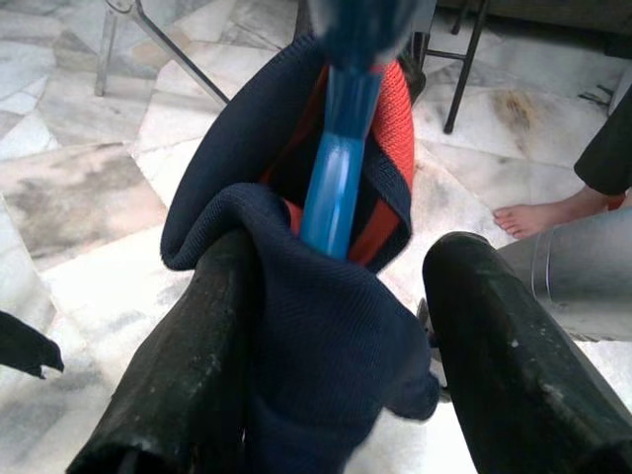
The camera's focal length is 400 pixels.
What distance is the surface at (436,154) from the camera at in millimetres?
The surface at (436,154) sits about 1055 millimetres away.
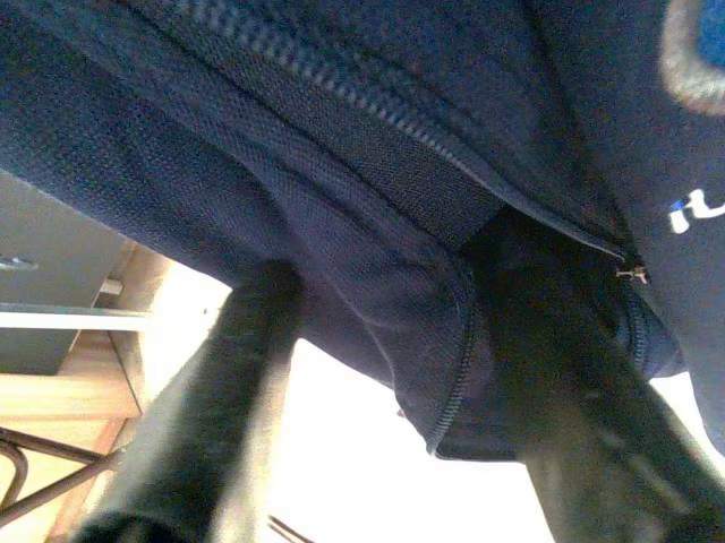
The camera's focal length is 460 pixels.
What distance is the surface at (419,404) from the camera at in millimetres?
The surface at (419,404) sits about 105 millimetres away.
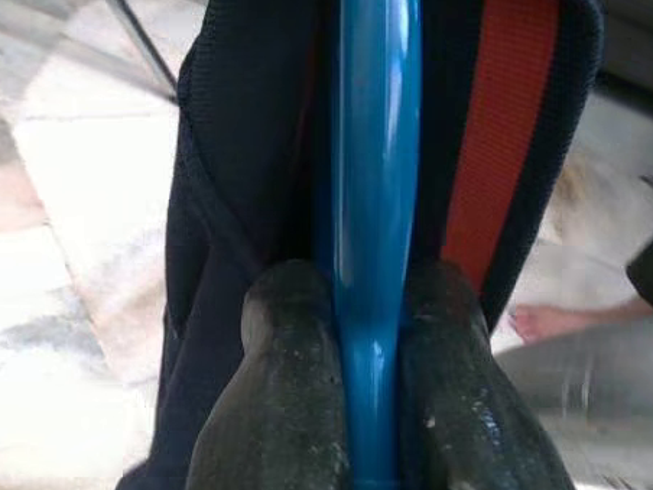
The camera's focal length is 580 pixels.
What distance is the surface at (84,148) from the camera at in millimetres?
The surface at (84,148) sits about 966 millimetres away.
